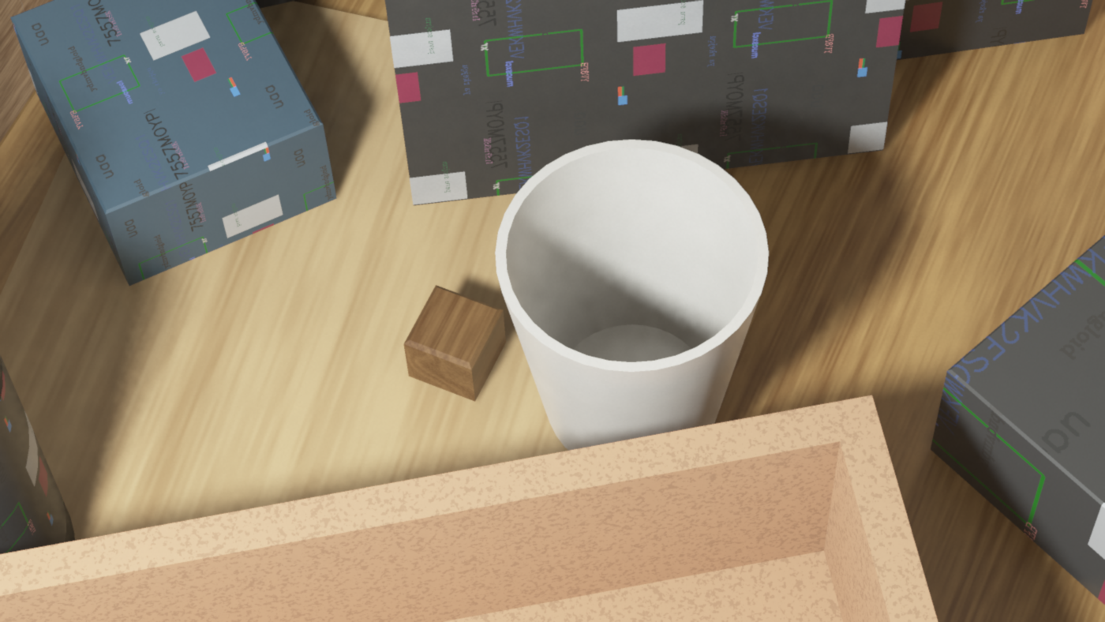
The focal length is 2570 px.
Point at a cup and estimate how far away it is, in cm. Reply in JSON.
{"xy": [631, 287], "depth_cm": 80.9}
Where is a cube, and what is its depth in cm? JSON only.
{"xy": [455, 342], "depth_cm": 79.9}
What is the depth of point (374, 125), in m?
0.87
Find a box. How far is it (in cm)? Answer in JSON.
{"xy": [176, 122], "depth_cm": 81.8}
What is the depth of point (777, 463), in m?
0.73
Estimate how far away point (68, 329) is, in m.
0.83
